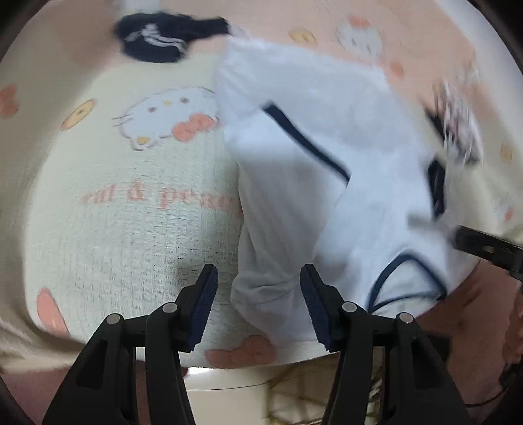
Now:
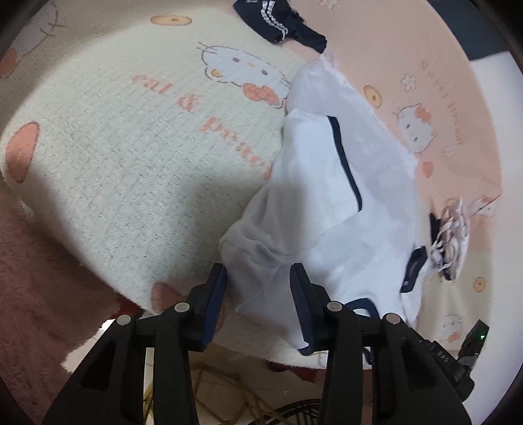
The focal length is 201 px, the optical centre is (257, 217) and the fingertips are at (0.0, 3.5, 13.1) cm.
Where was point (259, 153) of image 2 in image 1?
[222, 191]
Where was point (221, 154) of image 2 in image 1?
[190, 219]
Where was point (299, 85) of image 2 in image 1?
[222, 87]
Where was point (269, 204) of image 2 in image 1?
[254, 242]
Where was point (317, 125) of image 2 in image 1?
[258, 128]
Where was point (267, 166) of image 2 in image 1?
[235, 199]
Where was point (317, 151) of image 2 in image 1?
[272, 154]
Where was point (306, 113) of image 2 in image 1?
[240, 123]
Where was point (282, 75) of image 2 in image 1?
[202, 88]
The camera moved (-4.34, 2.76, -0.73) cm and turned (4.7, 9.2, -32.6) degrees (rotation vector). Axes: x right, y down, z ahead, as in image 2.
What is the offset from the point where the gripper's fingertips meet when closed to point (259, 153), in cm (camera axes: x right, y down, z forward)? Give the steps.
In image 1: (222, 191)
Lens distortion: small
With the camera's turn undone = (222, 191) rotated by (-4.7, -9.2, 32.6) degrees = (206, 182)
Shift in x = 206 - 259 = -53 px
Pixels from centre = 206 - 257 = -51 px
Depth = (focal length * move right - pixels from centre * move ahead) / shift = (201 * (-4.34) - (-51) * (-0.73)) / (-53) = (-872.34 - 37.23) / (-53) = -909.57 / (-53) = 17.2 cm
Right of the camera ≈ 0.1 cm
Down from the camera ≈ -5.7 cm
From the fingertips = (right, down, depth) - fingertips = (0.1, -5.7, 17.2) - (0.0, 3.5, 13.1) = (0.1, -9.2, 4.1) cm
Would closing now pinch that exact spot? no
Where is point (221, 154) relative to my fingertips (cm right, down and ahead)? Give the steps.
In image 1: (190, 219)
Lens distortion: small
With the camera's turn undone = (190, 219) rotated by (-4.7, -9.2, 32.6) degrees = (160, 187)
Shift in x = 160 - 221 = -61 px
Pixels from centre = 160 - 257 = -97 px
Depth = (focal length * move right - pixels from centre * move ahead) / shift = (201 * (-4.34) - (-97) * (-0.73)) / (-61) = (-872.34 - 70.81) / (-61) = -943.15 / (-61) = 15.5 cm
Right of the camera ≈ -3.0 cm
Down from the camera ≈ -5.1 cm
From the fingertips = (right, down, depth) - fingertips = (-3.0, -5.1, 15.5) - (0.0, 3.5, 13.1) = (-3.0, -8.6, 2.4) cm
Would closing now pinch that exact spot? no
